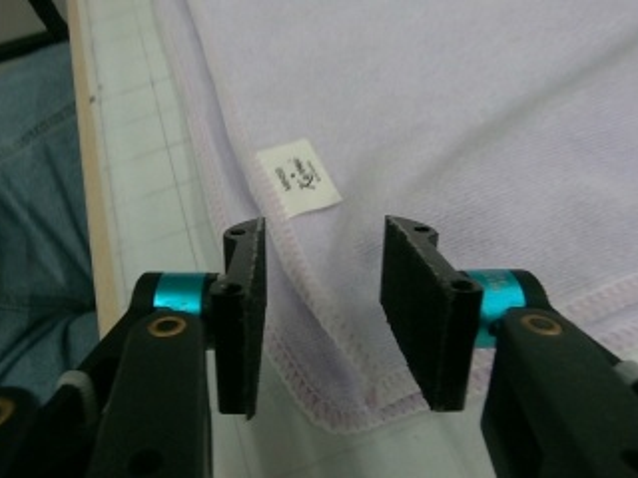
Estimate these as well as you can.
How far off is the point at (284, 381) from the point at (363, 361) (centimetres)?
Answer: 2.2 centimetres
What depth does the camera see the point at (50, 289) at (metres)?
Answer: 0.267 metres
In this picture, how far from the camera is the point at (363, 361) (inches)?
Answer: 4.3 inches
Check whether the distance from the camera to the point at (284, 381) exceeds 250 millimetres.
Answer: no
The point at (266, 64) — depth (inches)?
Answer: 7.0 inches
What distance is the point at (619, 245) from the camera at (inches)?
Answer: 5.0 inches
